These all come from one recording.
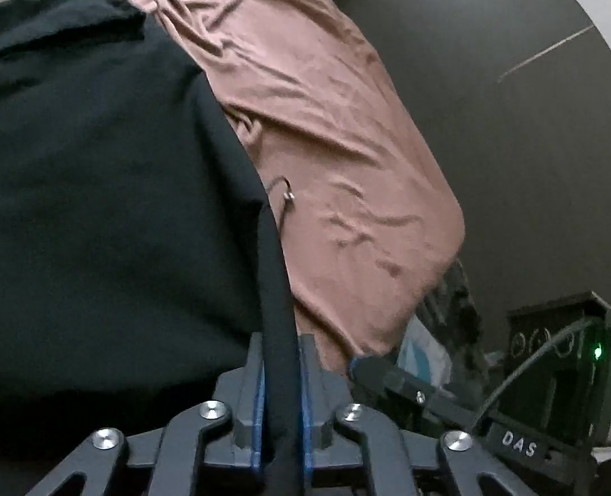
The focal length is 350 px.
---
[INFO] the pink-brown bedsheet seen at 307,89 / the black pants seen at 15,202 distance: 31 centimetres
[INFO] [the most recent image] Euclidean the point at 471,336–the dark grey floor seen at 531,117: 91 centimetres
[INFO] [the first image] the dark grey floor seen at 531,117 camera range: 99 centimetres
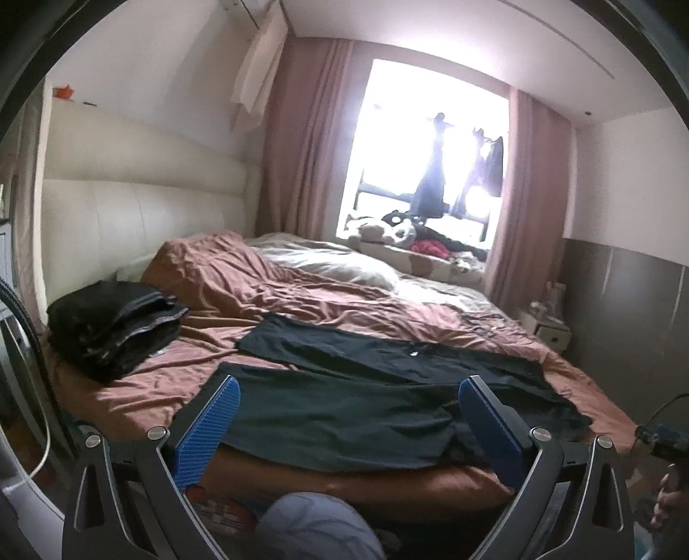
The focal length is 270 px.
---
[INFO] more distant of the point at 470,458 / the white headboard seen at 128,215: The white headboard seen at 128,215
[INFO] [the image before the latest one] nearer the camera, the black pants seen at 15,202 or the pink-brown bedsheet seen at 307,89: The black pants
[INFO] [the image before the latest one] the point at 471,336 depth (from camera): 131 centimetres
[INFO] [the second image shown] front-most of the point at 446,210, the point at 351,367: The point at 351,367
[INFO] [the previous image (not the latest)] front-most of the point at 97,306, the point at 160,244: The point at 97,306
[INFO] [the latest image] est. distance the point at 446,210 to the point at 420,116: 96 centimetres
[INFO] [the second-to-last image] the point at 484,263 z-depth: 127 centimetres
